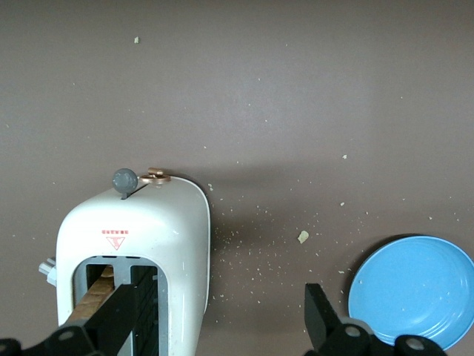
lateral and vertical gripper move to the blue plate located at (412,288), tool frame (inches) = 11 to the right; 5 down
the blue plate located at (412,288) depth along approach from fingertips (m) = 0.27
